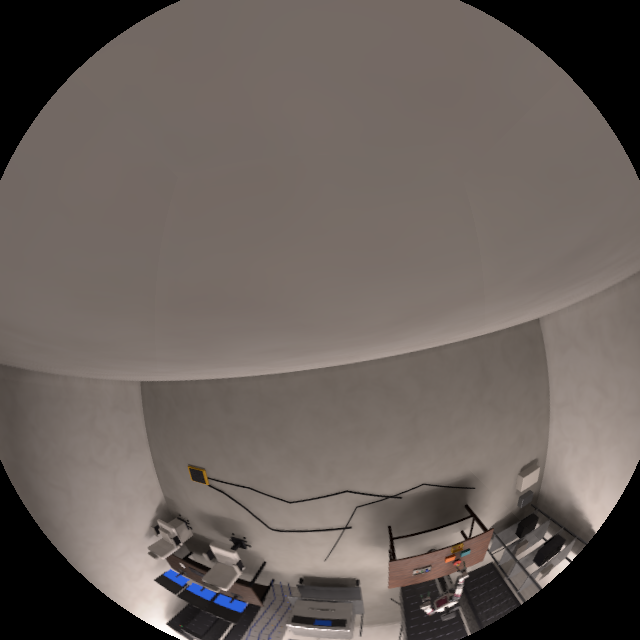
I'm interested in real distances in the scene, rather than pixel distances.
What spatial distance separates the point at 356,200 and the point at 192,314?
0.161 m

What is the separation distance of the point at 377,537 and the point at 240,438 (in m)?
2.511

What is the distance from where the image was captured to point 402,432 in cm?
213.6

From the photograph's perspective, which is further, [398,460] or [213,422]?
[213,422]

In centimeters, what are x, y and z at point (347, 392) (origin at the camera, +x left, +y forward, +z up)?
(-32.5, 237.0, -85.6)

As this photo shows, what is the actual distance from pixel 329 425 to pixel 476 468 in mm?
2208

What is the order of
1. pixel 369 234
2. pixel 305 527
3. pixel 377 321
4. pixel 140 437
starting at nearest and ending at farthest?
pixel 369 234 < pixel 377 321 < pixel 305 527 < pixel 140 437

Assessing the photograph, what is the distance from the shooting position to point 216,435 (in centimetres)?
251.0

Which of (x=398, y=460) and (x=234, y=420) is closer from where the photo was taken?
(x=398, y=460)

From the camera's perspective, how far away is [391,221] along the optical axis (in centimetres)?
8.6

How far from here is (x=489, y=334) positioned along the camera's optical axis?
2170 millimetres

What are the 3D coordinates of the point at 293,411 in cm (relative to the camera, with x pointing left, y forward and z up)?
(32.8, 242.4, -113.3)

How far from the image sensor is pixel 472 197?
66 millimetres

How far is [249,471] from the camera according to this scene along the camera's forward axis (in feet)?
7.588

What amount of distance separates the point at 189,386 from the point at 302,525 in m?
2.737

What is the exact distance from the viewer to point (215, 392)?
8.724ft

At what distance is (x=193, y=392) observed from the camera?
2724 millimetres

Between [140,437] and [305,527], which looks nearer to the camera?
[305,527]

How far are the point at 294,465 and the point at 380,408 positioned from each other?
133.5 centimetres

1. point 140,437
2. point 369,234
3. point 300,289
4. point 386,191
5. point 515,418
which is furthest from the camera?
point 140,437

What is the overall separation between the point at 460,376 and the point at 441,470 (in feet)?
4.170

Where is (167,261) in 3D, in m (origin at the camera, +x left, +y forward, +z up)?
(0.078, 0.085, 0.030)

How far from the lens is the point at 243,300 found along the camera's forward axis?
0.502ft
